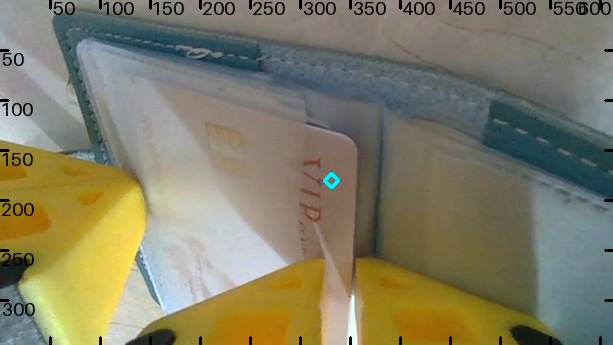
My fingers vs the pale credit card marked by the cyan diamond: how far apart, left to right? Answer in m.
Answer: 0.002 m to the left
